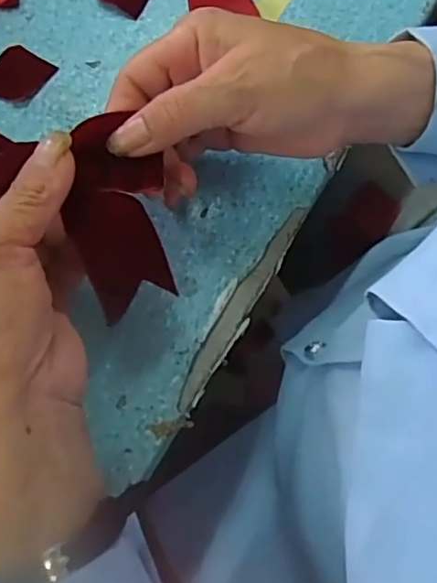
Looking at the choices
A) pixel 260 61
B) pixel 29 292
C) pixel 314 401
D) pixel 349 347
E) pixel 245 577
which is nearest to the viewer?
pixel 29 292

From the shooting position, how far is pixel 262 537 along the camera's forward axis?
384 millimetres

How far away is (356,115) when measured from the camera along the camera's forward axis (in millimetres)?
258

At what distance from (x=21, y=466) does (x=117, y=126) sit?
0.136 meters

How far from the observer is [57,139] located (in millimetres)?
232

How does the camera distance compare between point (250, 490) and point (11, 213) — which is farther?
point (250, 490)

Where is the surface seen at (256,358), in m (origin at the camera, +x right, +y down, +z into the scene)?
(0.026, 0.045, 0.452)

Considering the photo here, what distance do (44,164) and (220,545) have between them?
264 millimetres

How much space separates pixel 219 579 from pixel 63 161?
270mm

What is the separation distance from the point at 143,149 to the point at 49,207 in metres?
0.050

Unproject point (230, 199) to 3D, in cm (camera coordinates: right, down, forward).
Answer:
(0.6, -4.9, 31.6)

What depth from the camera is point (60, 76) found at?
12.84 inches

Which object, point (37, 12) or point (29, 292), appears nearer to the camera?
point (29, 292)

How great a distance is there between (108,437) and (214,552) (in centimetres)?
14.4

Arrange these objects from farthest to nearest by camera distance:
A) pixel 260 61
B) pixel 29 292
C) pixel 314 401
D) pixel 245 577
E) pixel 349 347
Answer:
pixel 245 577, pixel 314 401, pixel 349 347, pixel 260 61, pixel 29 292

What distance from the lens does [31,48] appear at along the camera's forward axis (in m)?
0.328

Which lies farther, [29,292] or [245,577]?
[245,577]

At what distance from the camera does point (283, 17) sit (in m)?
0.347

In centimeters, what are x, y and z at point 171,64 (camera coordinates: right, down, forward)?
(-2.1, -10.0, 25.5)

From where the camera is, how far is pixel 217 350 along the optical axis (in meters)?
0.298

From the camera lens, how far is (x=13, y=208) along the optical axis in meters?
0.214

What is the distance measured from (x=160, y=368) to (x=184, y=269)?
4.9 centimetres

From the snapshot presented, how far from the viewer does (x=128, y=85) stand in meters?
0.259
